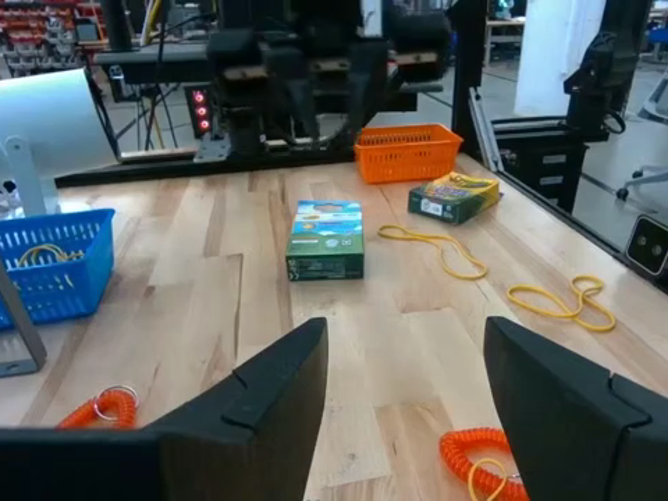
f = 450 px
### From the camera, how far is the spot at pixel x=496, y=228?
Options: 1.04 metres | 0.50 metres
0.50 metres

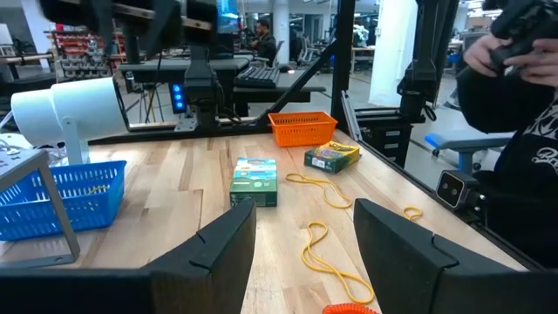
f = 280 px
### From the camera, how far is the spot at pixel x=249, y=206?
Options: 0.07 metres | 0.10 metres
0.10 metres

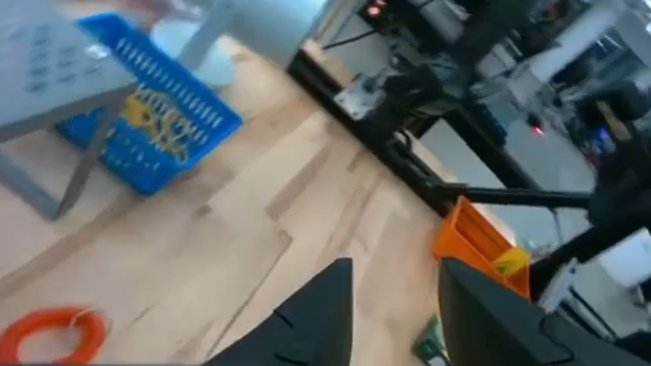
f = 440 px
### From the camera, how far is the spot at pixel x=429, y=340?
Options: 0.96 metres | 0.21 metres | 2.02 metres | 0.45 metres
0.45 metres

